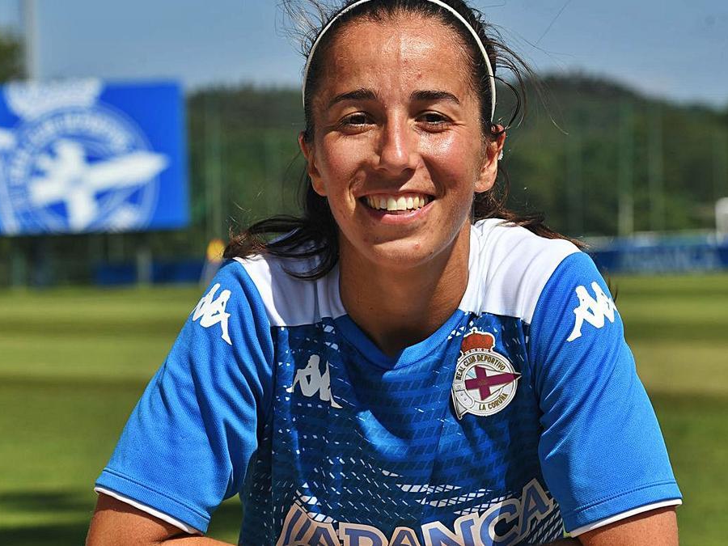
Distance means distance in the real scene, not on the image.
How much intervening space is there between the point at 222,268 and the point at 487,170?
57 centimetres

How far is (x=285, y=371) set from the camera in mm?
2648

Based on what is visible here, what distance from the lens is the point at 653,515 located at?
241 cm

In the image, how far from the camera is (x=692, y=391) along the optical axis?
10703 millimetres

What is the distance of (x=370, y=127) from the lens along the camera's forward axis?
2.44m

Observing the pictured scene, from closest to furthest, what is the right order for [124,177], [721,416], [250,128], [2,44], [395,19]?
[395,19], [721,416], [124,177], [250,128], [2,44]

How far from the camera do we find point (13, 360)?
48.8ft

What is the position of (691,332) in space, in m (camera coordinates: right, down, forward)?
(4.17, 0.75, 17.35)

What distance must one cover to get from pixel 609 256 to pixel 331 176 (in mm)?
35904

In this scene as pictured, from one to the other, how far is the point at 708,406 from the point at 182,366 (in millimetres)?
7833

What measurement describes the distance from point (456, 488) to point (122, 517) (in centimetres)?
64

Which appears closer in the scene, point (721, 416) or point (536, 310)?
point (536, 310)

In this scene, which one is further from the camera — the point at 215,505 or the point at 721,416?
the point at 721,416

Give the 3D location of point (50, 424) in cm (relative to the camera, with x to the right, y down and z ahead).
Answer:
(-220, 106, 943)

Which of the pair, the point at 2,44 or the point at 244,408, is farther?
the point at 2,44

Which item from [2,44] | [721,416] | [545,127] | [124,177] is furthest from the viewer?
[2,44]

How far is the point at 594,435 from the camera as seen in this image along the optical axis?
244 centimetres

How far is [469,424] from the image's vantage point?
258 centimetres

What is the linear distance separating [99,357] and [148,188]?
2357cm

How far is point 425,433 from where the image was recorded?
2.59 metres

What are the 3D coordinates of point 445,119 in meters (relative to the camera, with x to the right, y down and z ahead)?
(0.15, -0.28, 2.47)

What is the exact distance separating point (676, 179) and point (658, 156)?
1318mm

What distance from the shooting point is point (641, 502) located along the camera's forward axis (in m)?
2.39
